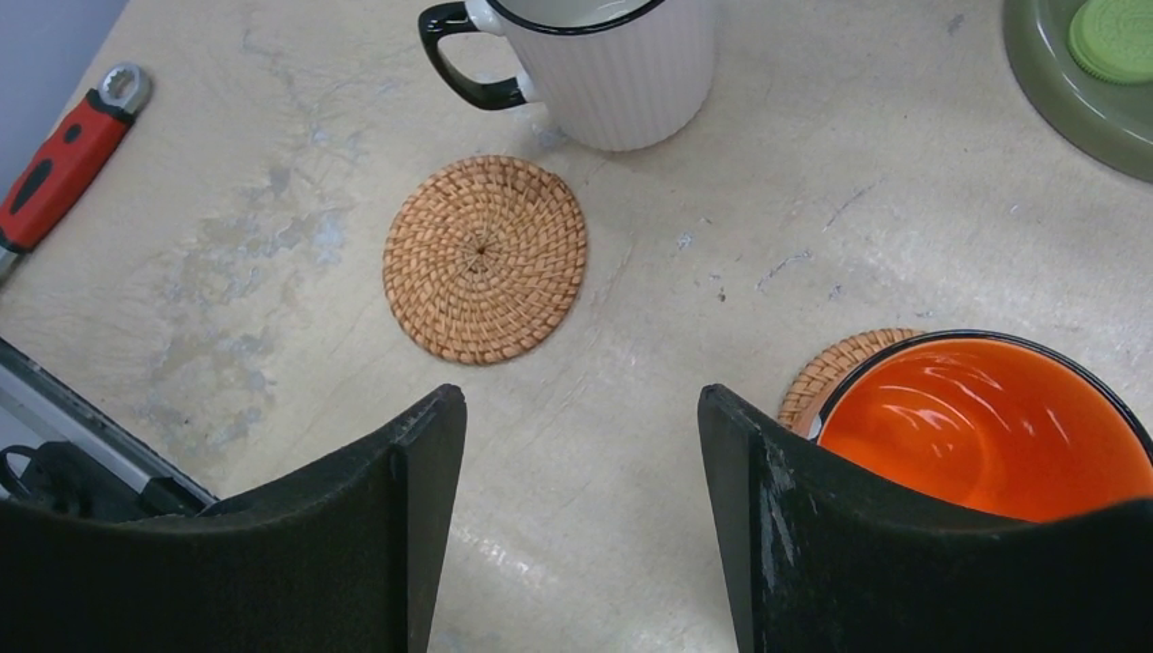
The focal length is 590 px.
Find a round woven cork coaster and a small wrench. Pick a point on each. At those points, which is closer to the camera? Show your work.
Round woven cork coaster: pixel (486, 245), depth ≈ 29.2 cm
Small wrench: pixel (78, 148), depth ≈ 35.4 cm
Compare the depths: 29.2 < 35.4
Closer to the camera: round woven cork coaster
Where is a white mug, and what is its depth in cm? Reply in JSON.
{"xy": [617, 55], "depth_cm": 21.4}
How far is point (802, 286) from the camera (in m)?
0.261
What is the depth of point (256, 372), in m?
0.316
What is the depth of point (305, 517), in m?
0.067
